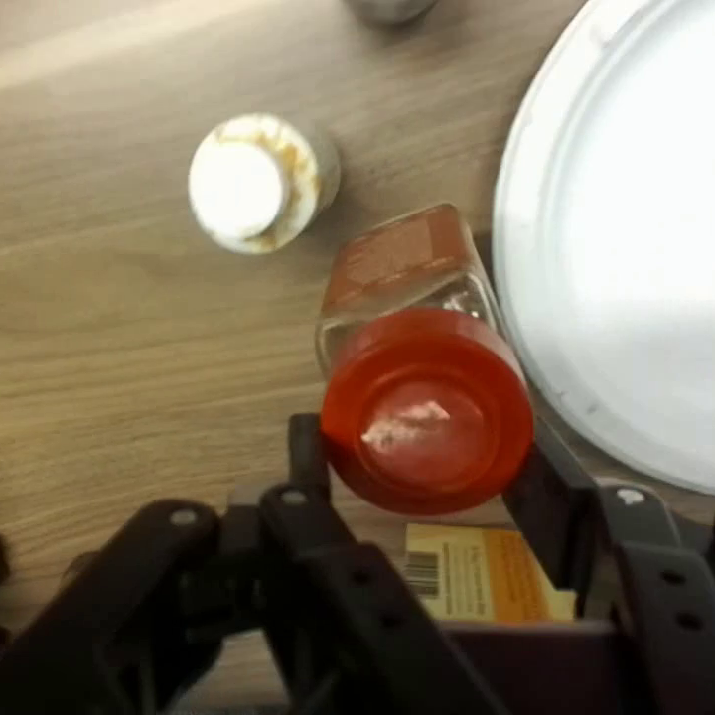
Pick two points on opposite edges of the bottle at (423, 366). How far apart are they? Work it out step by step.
Actual size ≈ 3.8 cm
Edges: (324, 400), (503, 340)
Apparent size = √((503 - 324)² + (400 - 340)²) = 189 px
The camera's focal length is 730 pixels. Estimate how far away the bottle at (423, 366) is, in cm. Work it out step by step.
Distance from the camera = focal length × actual size / apparent size = 730 × 3.8 / 189 = 14.7 cm
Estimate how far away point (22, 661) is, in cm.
8.7
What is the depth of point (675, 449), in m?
0.292
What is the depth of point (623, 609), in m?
0.094
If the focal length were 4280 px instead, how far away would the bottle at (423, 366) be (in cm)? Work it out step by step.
Distance from the camera = focal length × actual size / apparent size = 4280 × 3.8 / 189 = 86.1 cm
